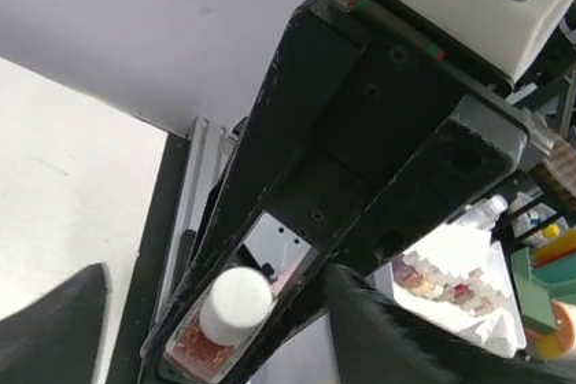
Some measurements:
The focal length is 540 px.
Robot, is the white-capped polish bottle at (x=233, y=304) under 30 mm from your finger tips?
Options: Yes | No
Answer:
Yes
